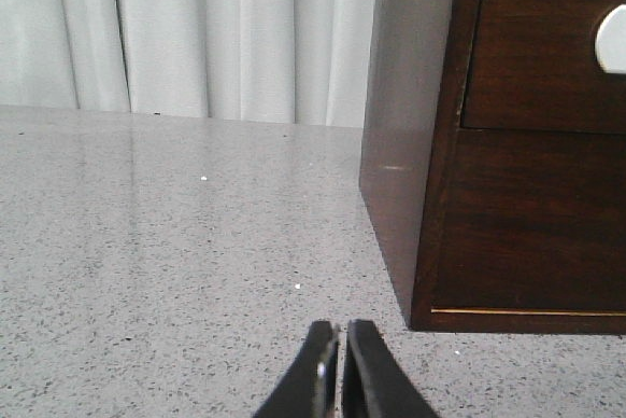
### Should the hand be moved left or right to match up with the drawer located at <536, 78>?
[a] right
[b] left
[a] right

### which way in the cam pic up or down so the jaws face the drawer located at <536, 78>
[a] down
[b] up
[b] up

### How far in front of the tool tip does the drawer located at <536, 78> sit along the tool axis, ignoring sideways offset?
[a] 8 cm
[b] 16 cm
[b] 16 cm

